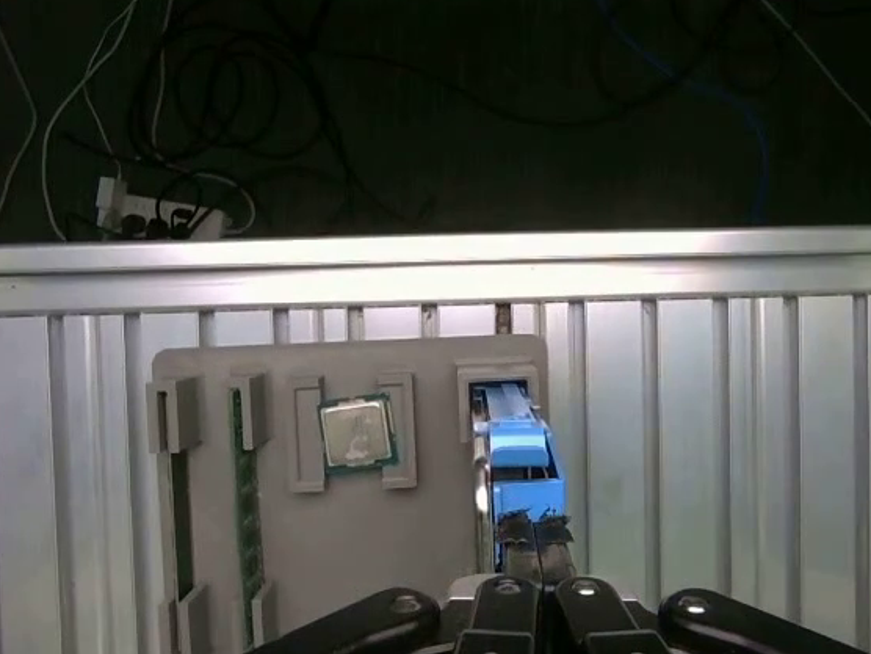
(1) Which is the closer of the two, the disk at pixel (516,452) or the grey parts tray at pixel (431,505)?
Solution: the disk
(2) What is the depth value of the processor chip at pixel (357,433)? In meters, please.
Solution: roughly 0.314 meters
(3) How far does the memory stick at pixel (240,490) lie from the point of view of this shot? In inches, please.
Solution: roughly 11.9 inches
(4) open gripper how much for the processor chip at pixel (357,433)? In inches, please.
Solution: roughly 1.4 inches
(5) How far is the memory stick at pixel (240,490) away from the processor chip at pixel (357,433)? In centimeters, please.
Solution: roughly 6.2 centimeters
